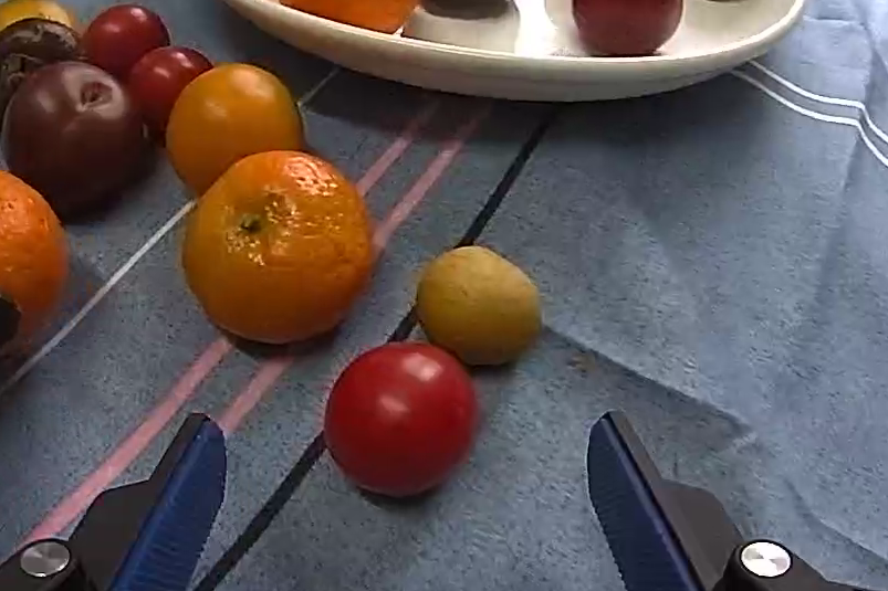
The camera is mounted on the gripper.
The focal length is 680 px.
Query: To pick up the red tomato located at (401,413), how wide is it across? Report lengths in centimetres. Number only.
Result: 2.9
